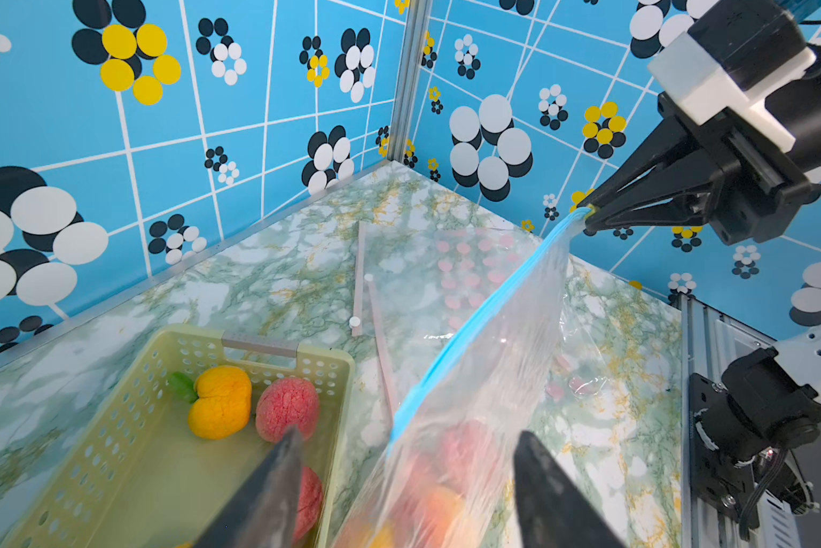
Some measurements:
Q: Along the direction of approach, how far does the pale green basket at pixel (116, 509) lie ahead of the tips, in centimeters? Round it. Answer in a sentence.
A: Along where the gripper points, the separation between its tips and the pale green basket at pixel (116, 509) is 13 cm.
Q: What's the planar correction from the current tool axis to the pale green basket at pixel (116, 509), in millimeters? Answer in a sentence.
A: In the gripper's own frame, pointing the fingers straight at the pale green basket at pixel (116, 509) calls for a shift of 263 mm to the left and 263 mm down.
